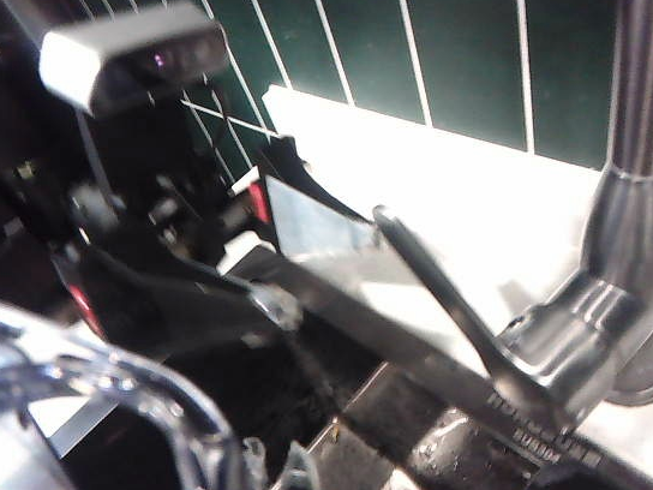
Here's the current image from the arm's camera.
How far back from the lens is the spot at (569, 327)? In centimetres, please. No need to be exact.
Looks like 21 cm.
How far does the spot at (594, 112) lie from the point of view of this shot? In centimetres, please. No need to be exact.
Around 28 cm.
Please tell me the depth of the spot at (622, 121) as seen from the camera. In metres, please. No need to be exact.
Depth: 0.17 m.
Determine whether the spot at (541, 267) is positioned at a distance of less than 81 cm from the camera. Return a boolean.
True
